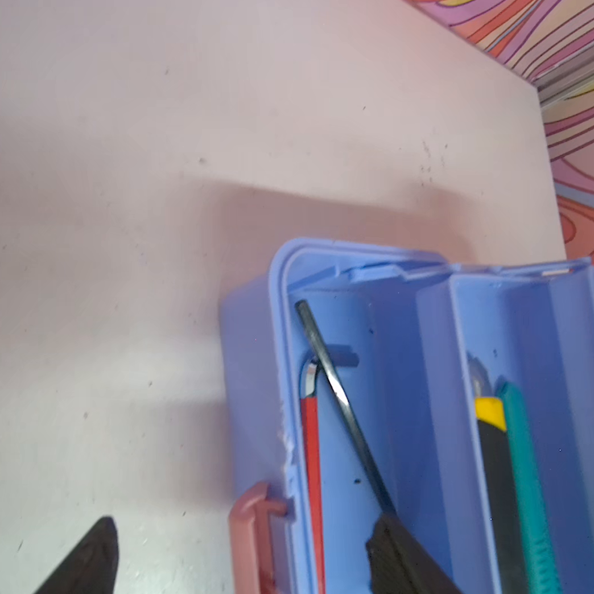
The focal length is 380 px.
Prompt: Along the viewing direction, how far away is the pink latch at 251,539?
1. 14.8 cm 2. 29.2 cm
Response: 1.

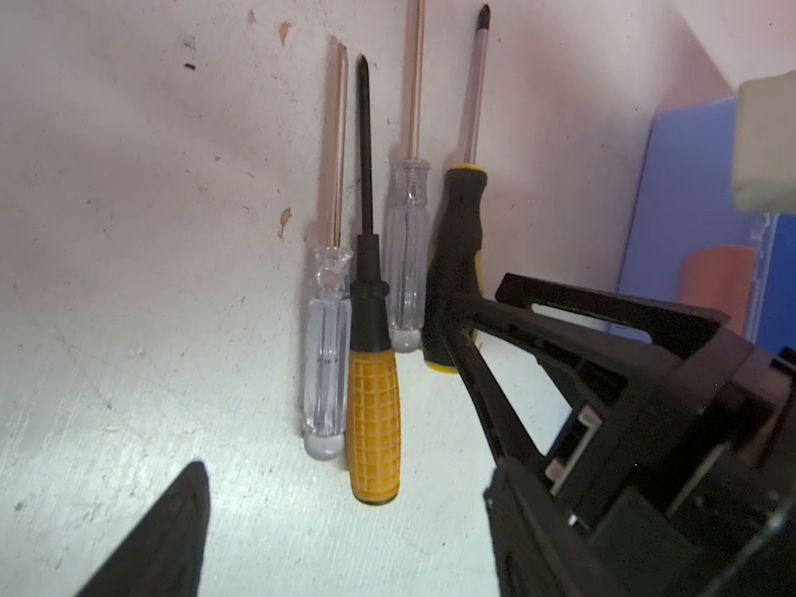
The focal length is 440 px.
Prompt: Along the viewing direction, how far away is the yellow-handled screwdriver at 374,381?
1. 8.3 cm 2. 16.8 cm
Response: 2.

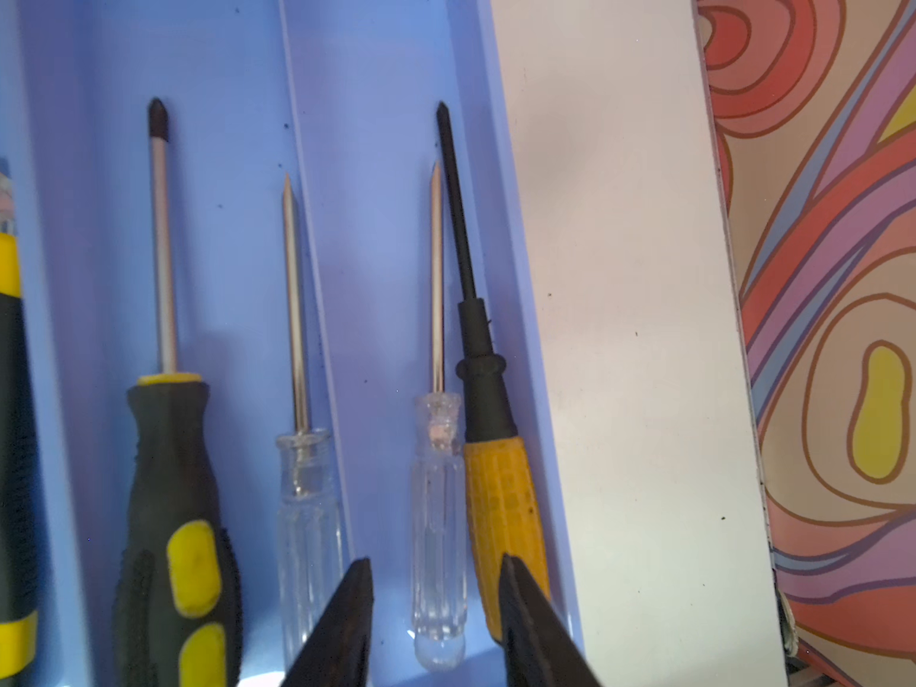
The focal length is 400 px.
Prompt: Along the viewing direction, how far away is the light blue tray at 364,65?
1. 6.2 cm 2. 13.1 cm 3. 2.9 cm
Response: 2.

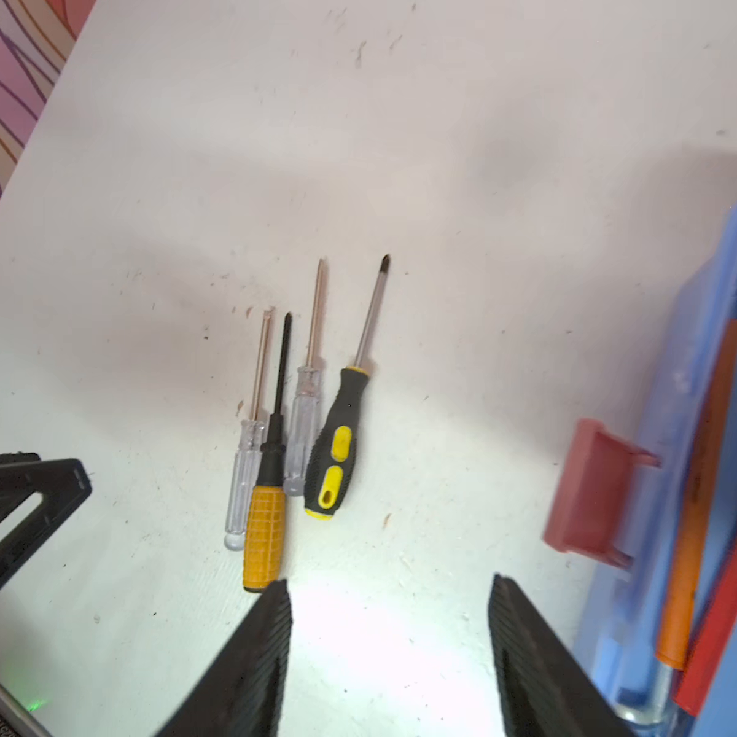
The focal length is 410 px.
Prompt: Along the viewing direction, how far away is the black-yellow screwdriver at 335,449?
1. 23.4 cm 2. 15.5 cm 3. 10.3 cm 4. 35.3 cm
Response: 1.

